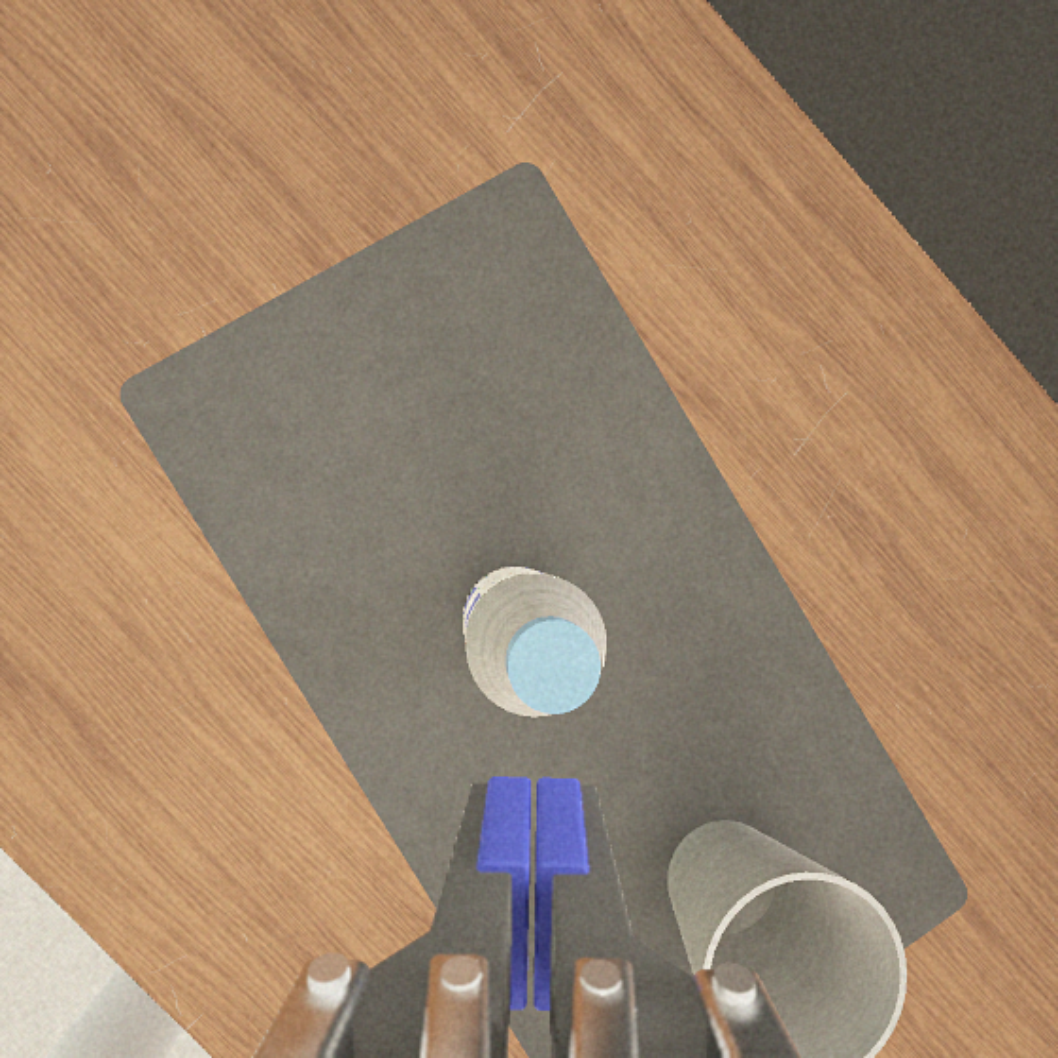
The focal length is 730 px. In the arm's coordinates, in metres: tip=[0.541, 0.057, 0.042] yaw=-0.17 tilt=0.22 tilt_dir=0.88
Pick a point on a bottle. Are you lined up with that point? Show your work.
Bottle: at (541, 648)
Where the gripper would land: (493, 689)
Offset right in the picture ~ 0.013 m
Offset up in the picture ~ 0.020 m
Picture right, in the arm's axes = (cos(yaw), sin(yaw)) = (cos(-0.17), sin(-0.17)) = (0.986, -0.169)
Picture up, in the arm's axes = (-sin(yaw), cos(yaw)) = (0.169, 0.986)
Move = offset right * picture right + offset up * picture up = 0.013 * (0.986, -0.169) + 0.020 * (0.169, 0.986) = (0.016, 0.018) m
Goal = tip + move = (0.541, 0.057) + (0.016, 0.018) = (0.557, 0.075) m
Distance to move = sqrt(0.016**2 + 0.018**2) = 0.024 m
Lined up (within 0.02 m)? 0.024 >= 0.02, so no
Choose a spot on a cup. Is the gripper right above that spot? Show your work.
Cup: at (792, 936)
Where the gripper would land: (493, 689)
Offset right in the picture ~ 0.165 m
Offset up in the picture ~ -0.148 m
Picture right, in the arm's axes = (cos(yaw), sin(yaw)) = (cos(-0.17), sin(-0.17)) = (0.986, -0.169)
Picture up, in the arm's axes = (-sin(yaw), cos(yaw)) = (0.169, 0.986)
Move = offset right * picture right + offset up * picture up = 0.165 * (0.986, -0.169) + (-0.148) * (0.169, 0.986) = (0.138, -0.174) m
Goal = tip + move = (0.541, 0.057) + (0.138, -0.174) = (0.679, -0.117) m
Distance to move = sqrt(0.138**2 + (-0.174)**2) = 0.222 m
Lined up (within 0.02 m)? 0.222 >= 0.02, so no
